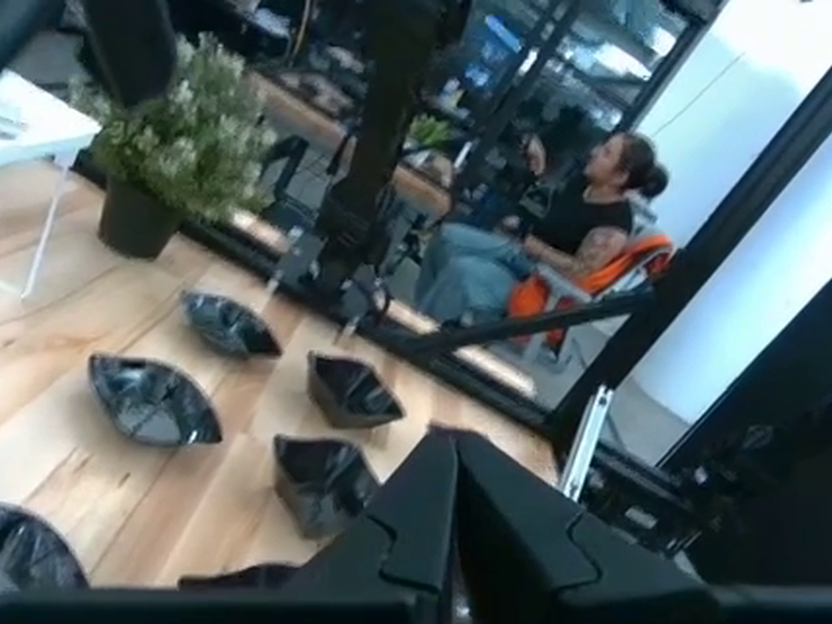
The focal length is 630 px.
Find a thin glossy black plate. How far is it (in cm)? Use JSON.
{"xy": [348, 391], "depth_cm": 61.7}
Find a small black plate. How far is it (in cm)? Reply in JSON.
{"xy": [228, 323], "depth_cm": 61.3}
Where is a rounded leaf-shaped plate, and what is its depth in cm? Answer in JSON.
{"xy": [158, 409], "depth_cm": 45.9}
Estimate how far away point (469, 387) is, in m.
0.827
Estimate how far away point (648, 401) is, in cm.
356.4
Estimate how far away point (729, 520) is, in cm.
85.4
